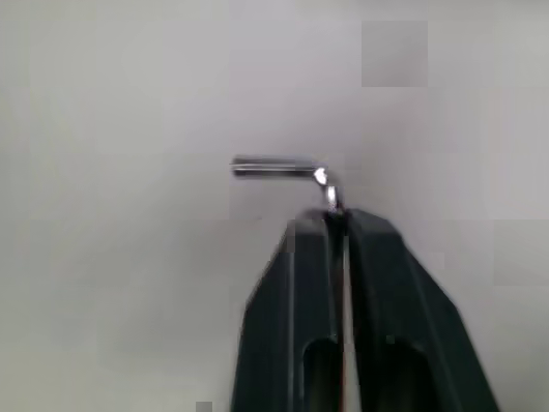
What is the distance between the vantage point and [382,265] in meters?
0.071

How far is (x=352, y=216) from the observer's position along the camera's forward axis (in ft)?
0.289

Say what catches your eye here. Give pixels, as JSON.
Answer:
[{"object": "loose hex key", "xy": [284, 169]}]

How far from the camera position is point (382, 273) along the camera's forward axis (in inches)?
2.73

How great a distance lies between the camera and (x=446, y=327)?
0.063 metres

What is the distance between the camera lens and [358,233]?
0.079 metres

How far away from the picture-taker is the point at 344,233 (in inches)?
3.58

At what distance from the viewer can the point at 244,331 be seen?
0.065 meters

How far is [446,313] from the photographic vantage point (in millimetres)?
65
